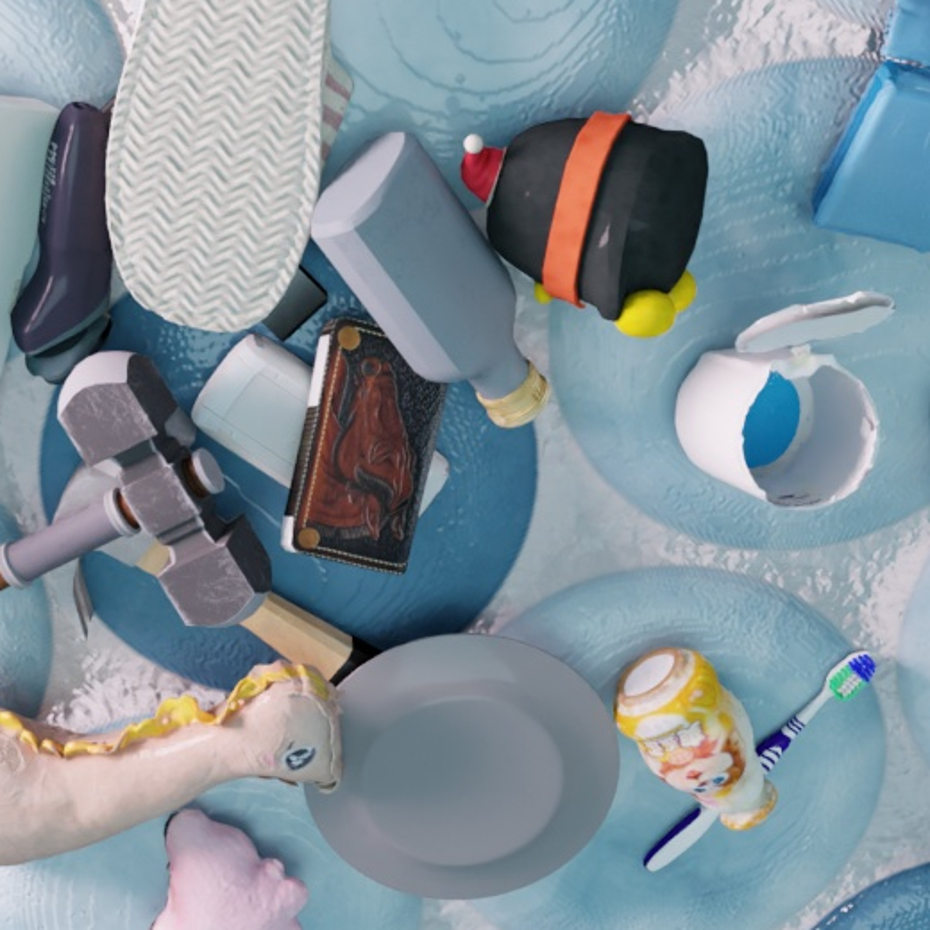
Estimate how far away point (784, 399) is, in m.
0.762
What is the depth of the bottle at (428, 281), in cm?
81.9
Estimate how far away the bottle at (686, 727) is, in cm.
92.2
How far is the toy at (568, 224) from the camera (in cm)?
80.3
